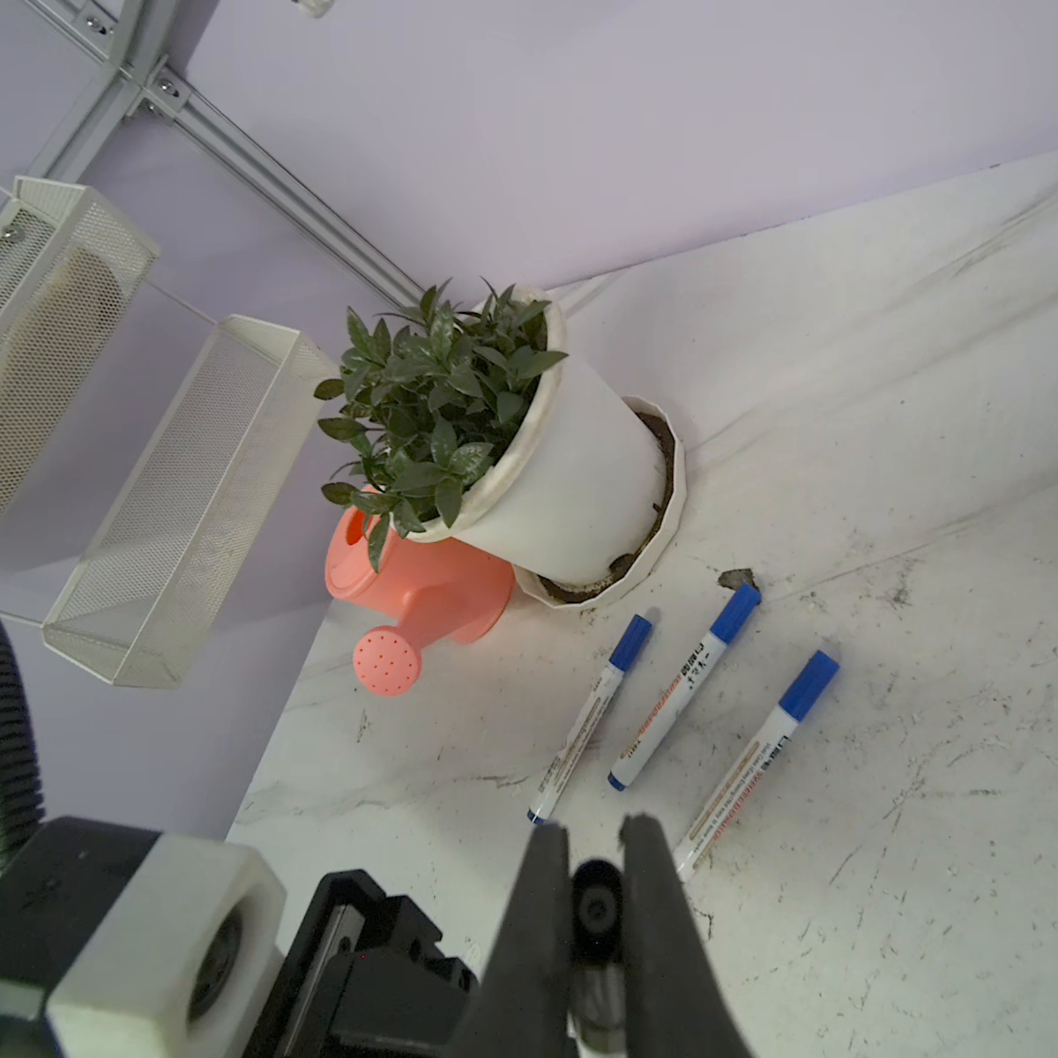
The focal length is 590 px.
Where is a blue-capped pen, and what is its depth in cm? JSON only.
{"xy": [639, 629], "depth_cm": 38.3}
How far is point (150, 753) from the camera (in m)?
0.632
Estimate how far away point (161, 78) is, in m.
0.566
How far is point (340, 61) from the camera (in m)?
0.490
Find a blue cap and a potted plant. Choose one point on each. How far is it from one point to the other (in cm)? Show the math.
Blue cap: pixel (809, 685), depth ≈ 29.9 cm
Potted plant: pixel (510, 457), depth ≈ 31.0 cm
Difference across the image ≈ 18.7 cm
Depth difference = 31.0 − 29.9 = 1.1 cm
Distance = √(difference across the image² + depth difference²) = √(18.7² + 1.1²) = 18.7 cm
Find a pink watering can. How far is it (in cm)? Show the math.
Location: (439, 589)
Edge pixels: (330, 591), (482, 636)
Size in pixels = √((482 − 330)² + (636 − 591)²) = 159 px
True size ≈ 12.1 cm
Depth = focal length × true size / size in pixels = 590 × 12.1 / 159 = 44.9 cm
